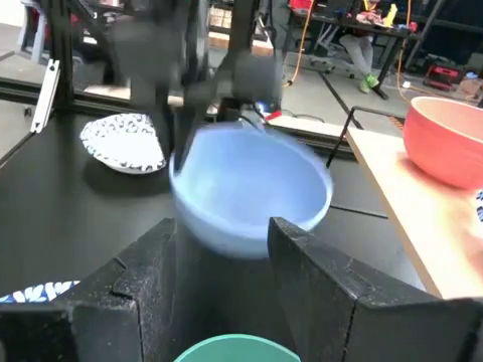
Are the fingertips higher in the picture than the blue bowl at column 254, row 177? no
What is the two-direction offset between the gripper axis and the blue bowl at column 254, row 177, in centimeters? right: 5.0, down: 6.8
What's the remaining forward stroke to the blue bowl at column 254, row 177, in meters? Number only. 0.242
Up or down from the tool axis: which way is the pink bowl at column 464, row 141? down
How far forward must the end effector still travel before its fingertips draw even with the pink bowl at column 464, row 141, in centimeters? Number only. 22.5
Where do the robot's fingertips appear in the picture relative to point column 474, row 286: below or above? above
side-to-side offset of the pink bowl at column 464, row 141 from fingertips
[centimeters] right: 25.8
